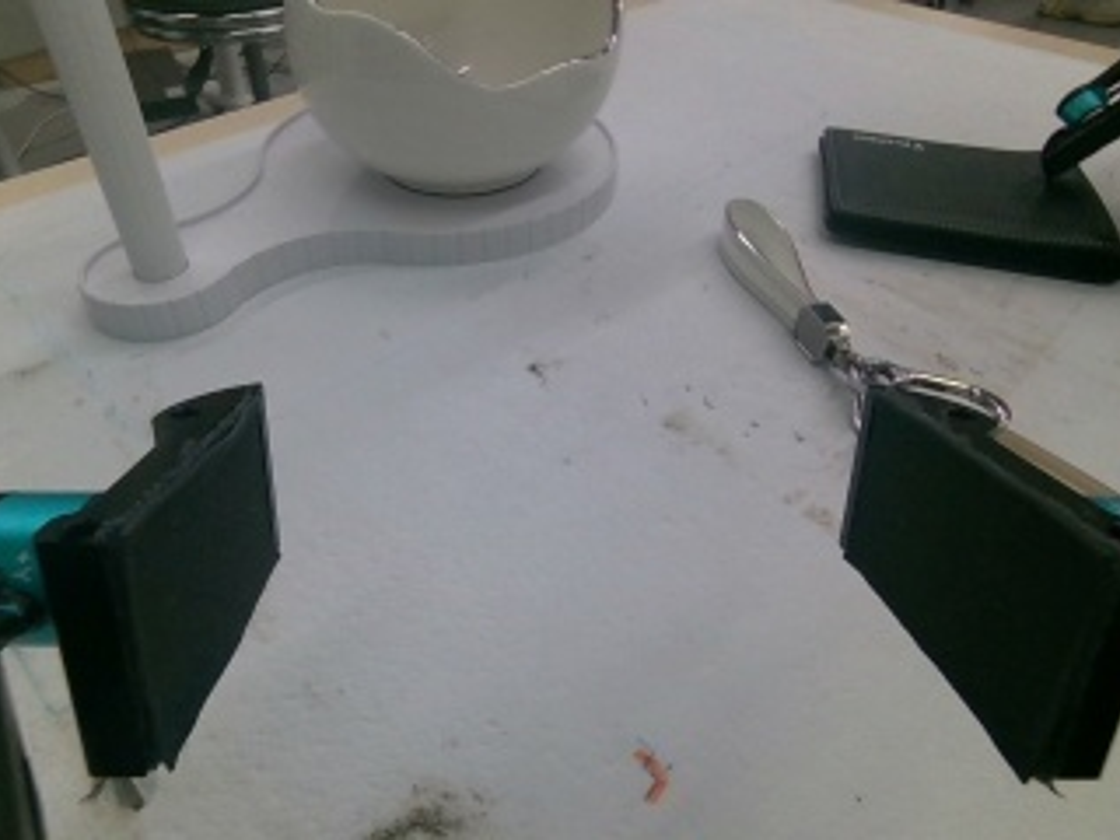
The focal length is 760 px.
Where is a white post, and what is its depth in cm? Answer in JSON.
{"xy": [78, 33], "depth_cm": 22.3}
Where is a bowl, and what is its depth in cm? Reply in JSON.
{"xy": [453, 89], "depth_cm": 26.6}
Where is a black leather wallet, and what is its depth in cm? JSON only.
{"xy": [950, 201], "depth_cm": 32.2}
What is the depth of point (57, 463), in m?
0.229
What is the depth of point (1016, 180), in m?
0.336
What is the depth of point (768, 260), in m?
0.287
